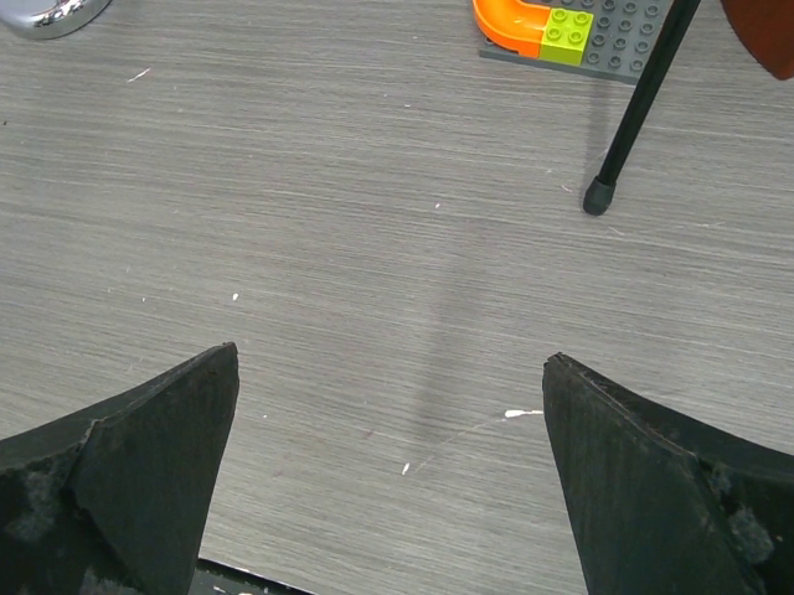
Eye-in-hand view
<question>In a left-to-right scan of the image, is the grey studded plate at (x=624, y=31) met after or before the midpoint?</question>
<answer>After</answer>
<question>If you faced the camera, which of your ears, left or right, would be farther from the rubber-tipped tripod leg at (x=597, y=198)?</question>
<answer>Right</answer>
